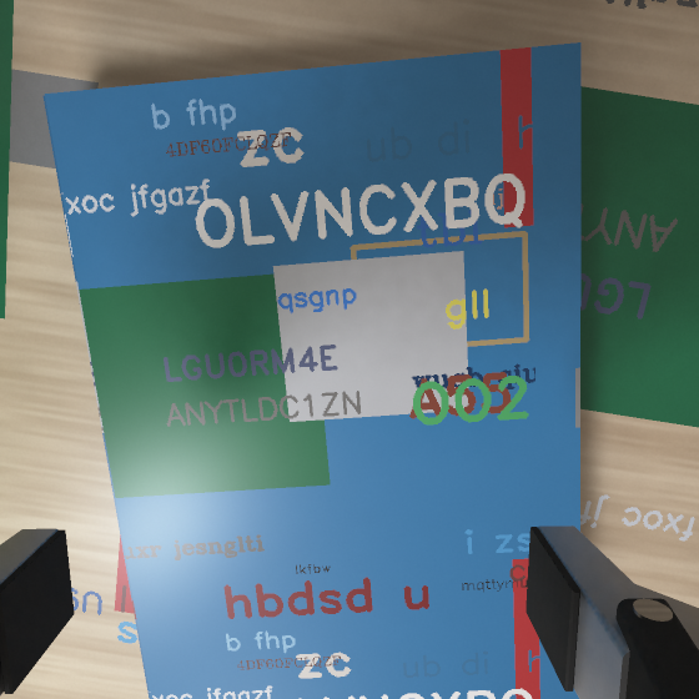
The book at pixel [335, 366] appears at a camera distance of 13.9 centimeters.
Of the surface at [538, 486] and the surface at [70, 648], the camera is closer to the surface at [538, 486].
Out of the surface at [685, 276] and the surface at [541, 70], the one further from the camera is the surface at [685, 276].
The distance from the camera to the surface at [393, 23] comes out to 14.0 centimeters.
The estimated depth of the surface at [301, 3] from the camera is 14.0 centimeters.
